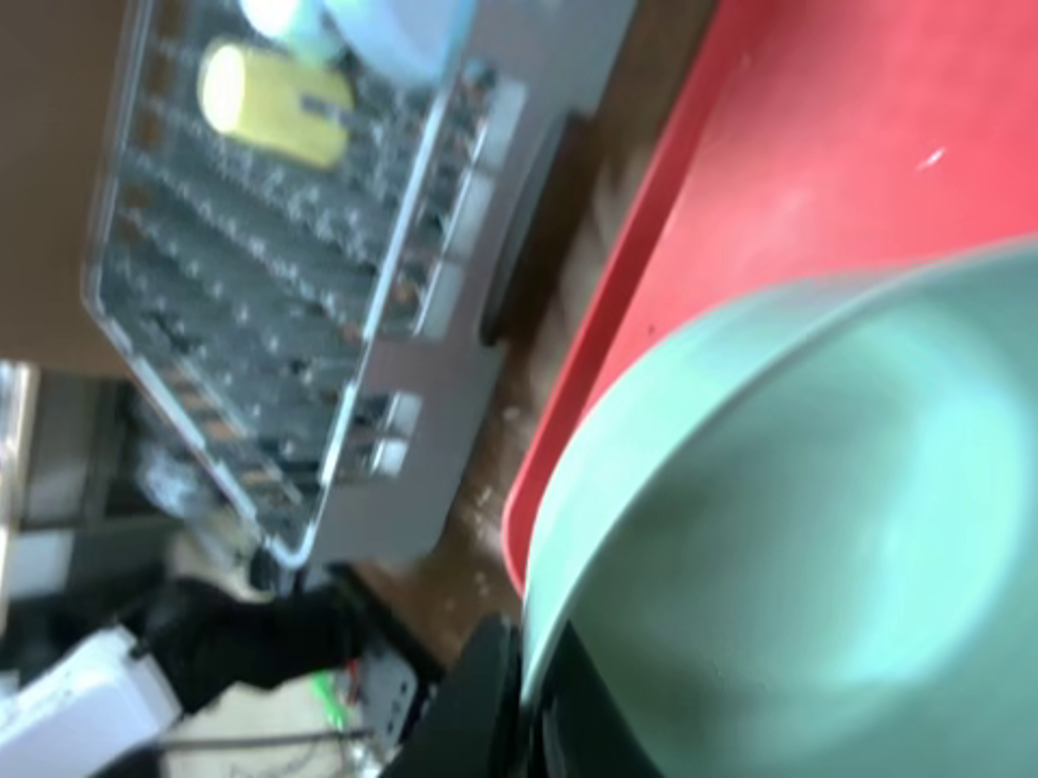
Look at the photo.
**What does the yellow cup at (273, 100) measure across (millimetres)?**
That'd be about 64 mm.

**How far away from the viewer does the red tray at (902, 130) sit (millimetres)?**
297 mm or so.

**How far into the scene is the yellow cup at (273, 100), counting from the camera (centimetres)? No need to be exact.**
Depth: 49 cm.

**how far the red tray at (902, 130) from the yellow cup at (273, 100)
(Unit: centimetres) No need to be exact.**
About 40 cm, straight-line.

